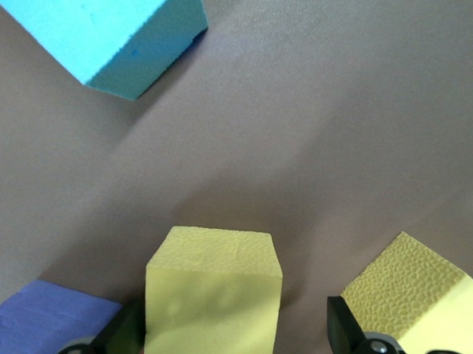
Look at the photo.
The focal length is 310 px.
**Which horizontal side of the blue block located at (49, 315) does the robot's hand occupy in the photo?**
right

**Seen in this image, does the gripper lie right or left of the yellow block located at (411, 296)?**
left

